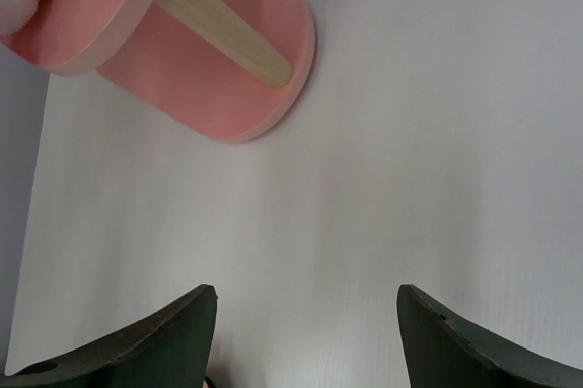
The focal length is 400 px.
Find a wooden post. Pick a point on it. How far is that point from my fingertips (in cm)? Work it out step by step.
Where the fingertips would meet: pixel (306, 292), depth ≈ 14.9 cm
Wooden post: pixel (205, 14), depth ≈ 28.5 cm
Forward = object depth − fingertip depth = 28.5 − 14.9 = 13.6 cm
Right of the fingertips ≈ -7.7 cm
Down from the fingertips ≈ -18.3 cm
Straight-line distance = √(forward² + right² + down²) = √(13.6² + (-7.7)² + (-18.3)²) = 24.1 cm
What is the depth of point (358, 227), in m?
0.355
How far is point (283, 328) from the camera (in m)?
0.383
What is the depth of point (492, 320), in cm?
29.2
